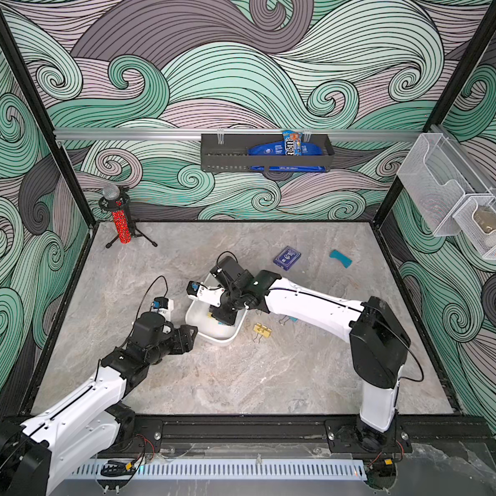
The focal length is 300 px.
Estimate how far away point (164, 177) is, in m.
1.129
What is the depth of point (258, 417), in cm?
78.4
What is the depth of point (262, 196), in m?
1.205
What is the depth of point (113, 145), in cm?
102.5
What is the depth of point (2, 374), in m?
0.778
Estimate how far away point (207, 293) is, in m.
0.767
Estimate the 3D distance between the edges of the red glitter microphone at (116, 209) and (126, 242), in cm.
13.0
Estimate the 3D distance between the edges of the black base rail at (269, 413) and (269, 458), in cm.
9.4
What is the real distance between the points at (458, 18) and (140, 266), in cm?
113.1
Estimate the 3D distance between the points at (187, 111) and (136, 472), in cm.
98.4
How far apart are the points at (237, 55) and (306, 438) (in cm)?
100.9
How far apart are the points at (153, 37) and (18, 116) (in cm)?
43.5
